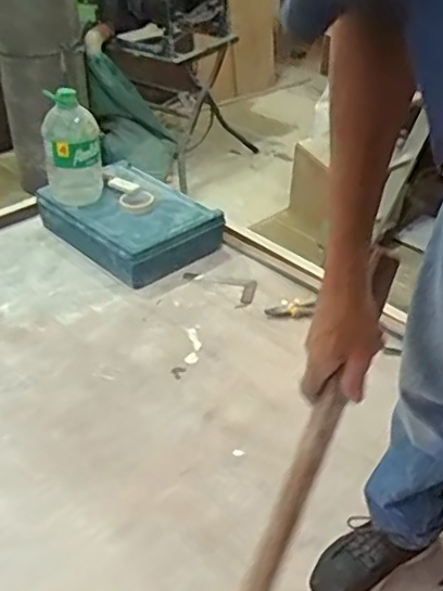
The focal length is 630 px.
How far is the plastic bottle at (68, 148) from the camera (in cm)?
172.0
